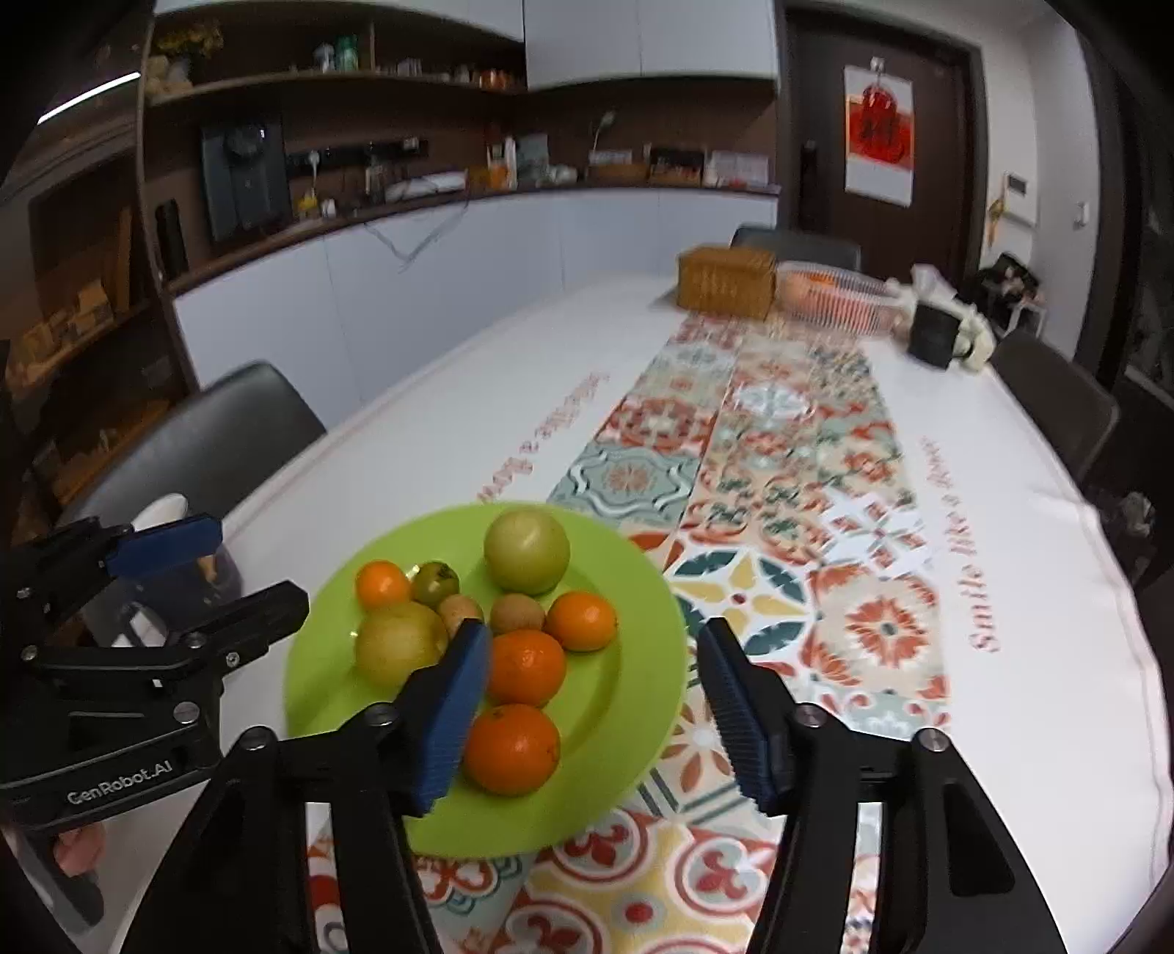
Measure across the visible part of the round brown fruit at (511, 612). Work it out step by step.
True size ~ 2.8 cm
Edge pixels: (489, 616), (542, 608)
Size in pixels = sqrt((542 - 489)**2 + (616 - 608)**2) = 54 px
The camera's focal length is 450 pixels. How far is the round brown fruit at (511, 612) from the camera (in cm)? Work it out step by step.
Depth = focal length * true size / size in pixels = 450 * 2.8 / 54 = 23.3 cm
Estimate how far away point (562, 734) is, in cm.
19.2
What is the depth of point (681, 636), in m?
0.216
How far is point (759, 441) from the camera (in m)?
0.390
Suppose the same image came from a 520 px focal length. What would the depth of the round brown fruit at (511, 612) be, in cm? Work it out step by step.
Depth = focal length * true size / size in pixels = 520 * 2.8 / 54 = 27.0 cm
